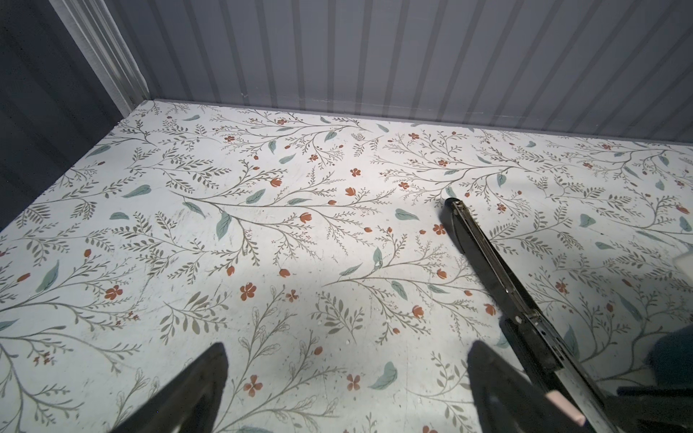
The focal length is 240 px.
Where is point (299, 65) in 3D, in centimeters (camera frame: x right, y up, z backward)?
(-8.6, 25.8, -44.3)

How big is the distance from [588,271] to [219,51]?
2.068 feet

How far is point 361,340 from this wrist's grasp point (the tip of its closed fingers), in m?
0.146

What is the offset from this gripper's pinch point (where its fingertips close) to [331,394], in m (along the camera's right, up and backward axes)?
(-0.012, -0.087, -0.107)

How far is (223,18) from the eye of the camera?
397 millimetres

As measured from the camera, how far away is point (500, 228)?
321 mm

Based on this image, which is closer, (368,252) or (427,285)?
(427,285)

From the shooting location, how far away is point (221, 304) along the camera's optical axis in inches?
9.41

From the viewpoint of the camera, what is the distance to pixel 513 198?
0.358m

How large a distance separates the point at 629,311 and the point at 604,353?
0.069m

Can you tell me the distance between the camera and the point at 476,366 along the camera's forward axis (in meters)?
0.087

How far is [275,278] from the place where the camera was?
25.9 cm

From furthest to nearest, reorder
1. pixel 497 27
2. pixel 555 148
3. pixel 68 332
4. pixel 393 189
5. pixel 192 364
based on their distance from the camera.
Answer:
1. pixel 555 148
2. pixel 497 27
3. pixel 393 189
4. pixel 68 332
5. pixel 192 364

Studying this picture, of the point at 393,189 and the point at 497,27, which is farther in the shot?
the point at 497,27

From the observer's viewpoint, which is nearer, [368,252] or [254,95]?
[368,252]

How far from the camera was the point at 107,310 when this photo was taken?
0.229m

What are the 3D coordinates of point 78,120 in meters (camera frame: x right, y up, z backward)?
(-0.436, 0.146, -0.395)

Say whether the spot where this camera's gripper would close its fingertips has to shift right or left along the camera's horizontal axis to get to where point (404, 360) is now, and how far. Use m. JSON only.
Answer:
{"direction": "right", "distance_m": 0.052}

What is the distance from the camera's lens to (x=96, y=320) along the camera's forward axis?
22.3 cm

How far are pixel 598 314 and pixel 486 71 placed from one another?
1.271 ft

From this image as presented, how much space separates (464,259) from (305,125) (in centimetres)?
32.8

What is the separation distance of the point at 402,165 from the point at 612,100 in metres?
0.448

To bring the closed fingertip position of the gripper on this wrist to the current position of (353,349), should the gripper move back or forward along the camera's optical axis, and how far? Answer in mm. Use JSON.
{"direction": "forward", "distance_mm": 129}

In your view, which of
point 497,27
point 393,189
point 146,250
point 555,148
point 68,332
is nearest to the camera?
point 68,332

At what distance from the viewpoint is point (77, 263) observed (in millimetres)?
254

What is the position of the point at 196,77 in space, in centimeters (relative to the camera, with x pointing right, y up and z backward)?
(-28.8, 24.9, -46.5)

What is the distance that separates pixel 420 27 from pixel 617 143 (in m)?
0.438
